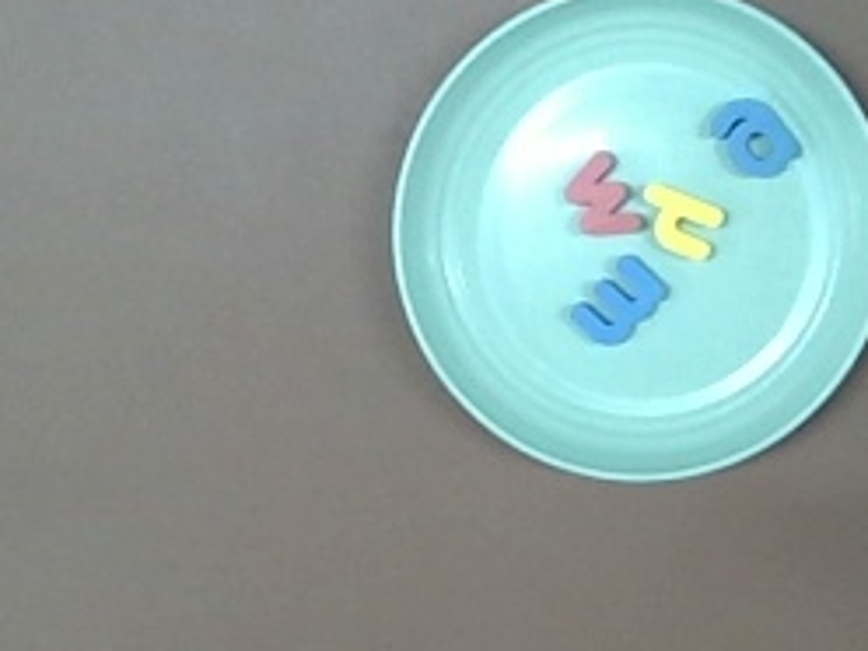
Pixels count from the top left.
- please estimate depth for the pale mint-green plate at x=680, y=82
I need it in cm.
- 55.1 centimetres
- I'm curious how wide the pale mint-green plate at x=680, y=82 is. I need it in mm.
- 199 millimetres
